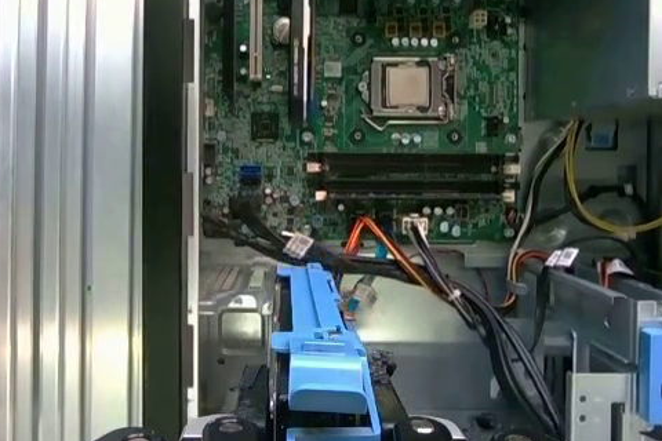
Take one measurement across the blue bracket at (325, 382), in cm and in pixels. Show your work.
Actual size ≈ 1.9 cm
Opposite edges: (288, 386), (370, 379)
Size in pixels = √((370 − 288)² + (386 − 379)²) = 82 px
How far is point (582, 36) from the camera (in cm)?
34.5
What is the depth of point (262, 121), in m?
0.420
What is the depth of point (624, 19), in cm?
30.1
